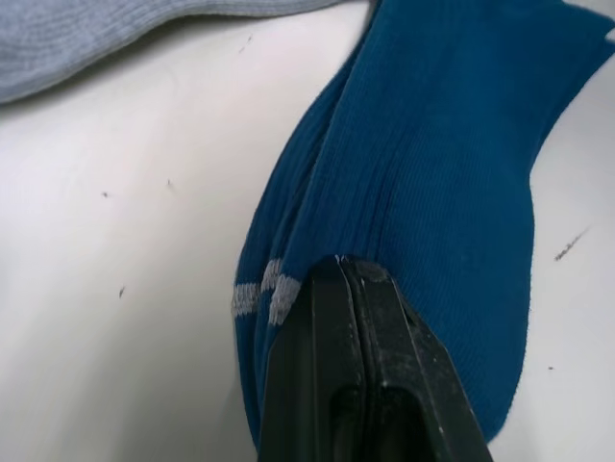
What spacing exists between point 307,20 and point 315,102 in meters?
0.05

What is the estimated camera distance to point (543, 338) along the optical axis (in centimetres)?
10.7

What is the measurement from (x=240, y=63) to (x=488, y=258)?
10.5cm

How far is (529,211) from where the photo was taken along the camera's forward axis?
0.385ft

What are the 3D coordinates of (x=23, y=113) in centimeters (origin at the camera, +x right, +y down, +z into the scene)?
(-8.8, -3.6, 11.6)

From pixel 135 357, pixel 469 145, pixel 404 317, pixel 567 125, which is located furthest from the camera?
pixel 567 125

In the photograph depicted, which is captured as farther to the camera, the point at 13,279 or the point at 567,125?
the point at 567,125

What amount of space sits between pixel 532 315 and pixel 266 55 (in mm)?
123

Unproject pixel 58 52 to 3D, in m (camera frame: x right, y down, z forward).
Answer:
(-0.078, -0.055, 0.116)

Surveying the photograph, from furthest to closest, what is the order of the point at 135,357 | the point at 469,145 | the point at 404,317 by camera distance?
1. the point at 469,145
2. the point at 135,357
3. the point at 404,317

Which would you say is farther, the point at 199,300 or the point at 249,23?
the point at 249,23

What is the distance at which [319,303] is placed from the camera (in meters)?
0.07

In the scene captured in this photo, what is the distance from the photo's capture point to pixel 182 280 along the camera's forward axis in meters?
0.10

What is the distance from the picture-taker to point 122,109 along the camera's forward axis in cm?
12.1

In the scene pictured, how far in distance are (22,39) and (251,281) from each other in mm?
107

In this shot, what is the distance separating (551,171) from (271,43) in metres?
0.11

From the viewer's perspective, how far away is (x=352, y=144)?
10.7 centimetres

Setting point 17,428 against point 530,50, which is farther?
point 530,50

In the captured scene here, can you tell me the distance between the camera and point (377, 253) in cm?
9.8

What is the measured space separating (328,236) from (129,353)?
0.06 meters

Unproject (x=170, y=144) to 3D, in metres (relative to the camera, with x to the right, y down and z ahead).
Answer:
(-0.043, -0.026, 0.119)

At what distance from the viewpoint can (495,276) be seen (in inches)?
4.03

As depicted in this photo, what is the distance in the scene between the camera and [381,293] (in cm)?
7.1
